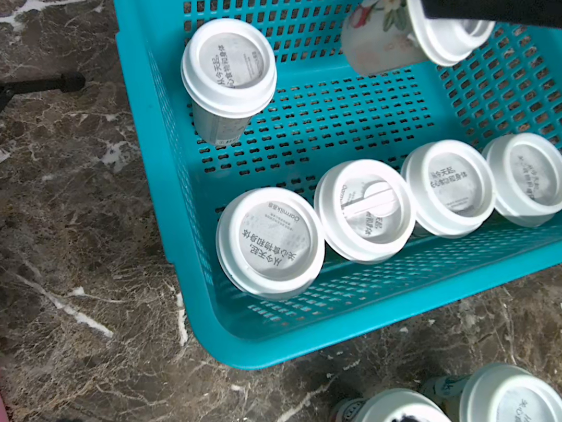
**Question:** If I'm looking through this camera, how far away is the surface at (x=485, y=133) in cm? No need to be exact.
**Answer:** 38

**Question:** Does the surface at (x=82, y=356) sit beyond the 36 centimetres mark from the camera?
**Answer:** no

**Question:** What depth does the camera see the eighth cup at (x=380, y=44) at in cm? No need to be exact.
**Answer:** 26

